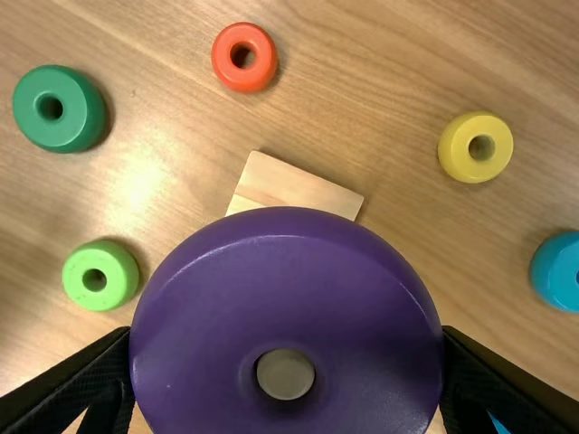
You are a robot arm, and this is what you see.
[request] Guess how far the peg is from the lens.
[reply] 7.8 centimetres
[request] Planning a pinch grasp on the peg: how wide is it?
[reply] 1.3 centimetres
